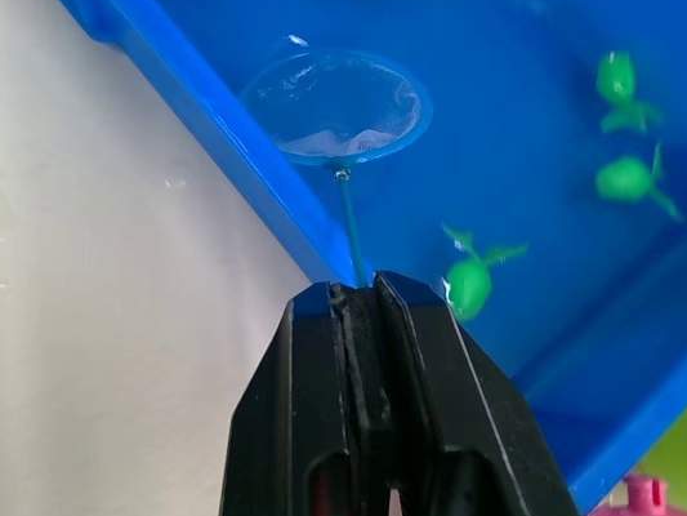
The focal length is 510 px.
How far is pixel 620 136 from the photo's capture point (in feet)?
0.76

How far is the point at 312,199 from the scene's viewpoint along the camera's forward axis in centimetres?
13.0

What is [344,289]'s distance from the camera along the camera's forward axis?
85 mm

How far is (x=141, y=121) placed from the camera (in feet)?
0.62

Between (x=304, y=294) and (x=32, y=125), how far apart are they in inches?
6.18

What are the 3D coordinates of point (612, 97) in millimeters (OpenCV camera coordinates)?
(120, -72, 232)

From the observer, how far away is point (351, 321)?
0.08 metres

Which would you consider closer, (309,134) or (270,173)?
(270,173)

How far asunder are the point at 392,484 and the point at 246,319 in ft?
0.40

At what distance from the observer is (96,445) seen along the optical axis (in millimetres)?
158

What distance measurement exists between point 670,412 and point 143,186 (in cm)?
18.0

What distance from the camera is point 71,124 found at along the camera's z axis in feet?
0.60

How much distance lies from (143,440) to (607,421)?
5.50 inches

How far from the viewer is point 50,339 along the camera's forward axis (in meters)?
0.16

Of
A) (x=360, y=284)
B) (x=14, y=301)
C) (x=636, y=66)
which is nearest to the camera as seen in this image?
(x=360, y=284)

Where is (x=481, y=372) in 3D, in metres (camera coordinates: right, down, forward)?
(0.018, 0.015, 0.065)

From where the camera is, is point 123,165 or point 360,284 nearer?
point 360,284

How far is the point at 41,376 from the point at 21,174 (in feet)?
0.24

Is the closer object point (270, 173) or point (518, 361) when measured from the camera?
point (270, 173)

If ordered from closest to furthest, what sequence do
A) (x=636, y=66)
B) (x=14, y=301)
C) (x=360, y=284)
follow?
(x=360, y=284) < (x=14, y=301) < (x=636, y=66)

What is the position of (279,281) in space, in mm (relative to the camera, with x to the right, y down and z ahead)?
(-24, 9, 183)

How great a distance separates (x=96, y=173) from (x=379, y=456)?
161 millimetres

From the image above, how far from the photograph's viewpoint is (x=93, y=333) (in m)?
0.17
